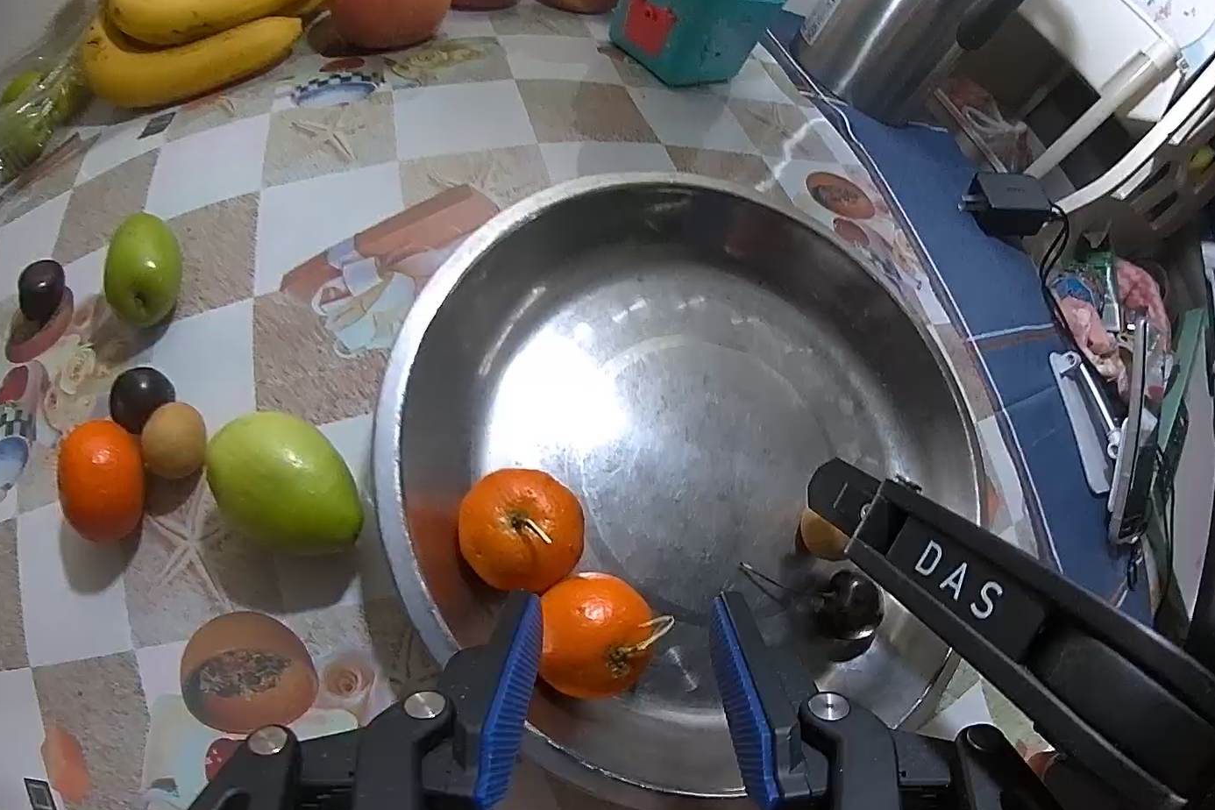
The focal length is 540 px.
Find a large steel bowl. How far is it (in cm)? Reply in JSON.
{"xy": [664, 192], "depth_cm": 19.7}
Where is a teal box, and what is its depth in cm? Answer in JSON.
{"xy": [691, 30], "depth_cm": 23.2}
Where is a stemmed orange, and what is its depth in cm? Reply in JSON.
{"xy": [594, 635], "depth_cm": 13.7}
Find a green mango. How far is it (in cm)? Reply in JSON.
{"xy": [283, 481], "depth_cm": 12.5}
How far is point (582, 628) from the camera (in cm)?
13.8
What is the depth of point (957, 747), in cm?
6.3
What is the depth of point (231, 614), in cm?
13.7
